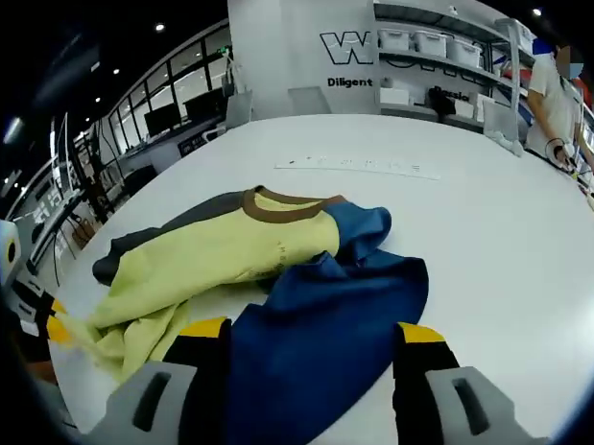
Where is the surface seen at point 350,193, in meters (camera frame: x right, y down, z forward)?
(0.074, -0.041, 0.270)

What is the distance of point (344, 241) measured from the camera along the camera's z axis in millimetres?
171

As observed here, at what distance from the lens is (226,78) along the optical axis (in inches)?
73.65

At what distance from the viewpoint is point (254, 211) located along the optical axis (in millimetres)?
258

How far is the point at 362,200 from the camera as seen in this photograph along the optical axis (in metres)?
0.252

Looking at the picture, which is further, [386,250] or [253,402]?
[386,250]

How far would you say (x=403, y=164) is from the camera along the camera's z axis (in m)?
0.327

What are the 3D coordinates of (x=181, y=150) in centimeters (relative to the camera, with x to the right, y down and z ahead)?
(-117.4, -74.4, 172.4)

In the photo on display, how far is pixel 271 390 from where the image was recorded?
98 mm

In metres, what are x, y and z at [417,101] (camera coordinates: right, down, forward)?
(1.229, -1.292, 1.550)

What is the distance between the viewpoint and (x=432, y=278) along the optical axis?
146 millimetres

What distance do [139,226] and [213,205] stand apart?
7.16 inches

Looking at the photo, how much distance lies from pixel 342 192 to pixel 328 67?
7.921 feet

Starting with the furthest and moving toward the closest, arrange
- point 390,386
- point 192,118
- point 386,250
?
point 192,118
point 386,250
point 390,386

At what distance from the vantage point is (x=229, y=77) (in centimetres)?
185.2

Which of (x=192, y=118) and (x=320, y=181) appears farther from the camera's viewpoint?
(x=192, y=118)

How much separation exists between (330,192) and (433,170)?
21.1 cm

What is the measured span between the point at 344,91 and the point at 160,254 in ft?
8.227

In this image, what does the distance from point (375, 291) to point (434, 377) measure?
0.100 metres

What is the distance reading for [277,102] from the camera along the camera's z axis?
2.131m

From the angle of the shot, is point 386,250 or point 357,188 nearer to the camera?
point 386,250

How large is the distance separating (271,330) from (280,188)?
21.9 centimetres

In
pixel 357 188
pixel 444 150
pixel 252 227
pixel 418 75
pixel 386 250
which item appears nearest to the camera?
pixel 386 250
